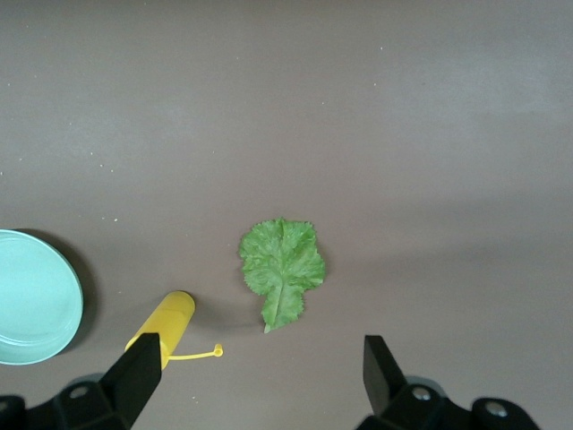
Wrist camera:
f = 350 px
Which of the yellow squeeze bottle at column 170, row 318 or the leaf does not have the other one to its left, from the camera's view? The yellow squeeze bottle.
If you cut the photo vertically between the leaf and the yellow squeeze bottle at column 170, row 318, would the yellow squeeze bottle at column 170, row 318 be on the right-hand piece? No.
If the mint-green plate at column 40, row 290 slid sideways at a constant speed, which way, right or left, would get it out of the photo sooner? Left.
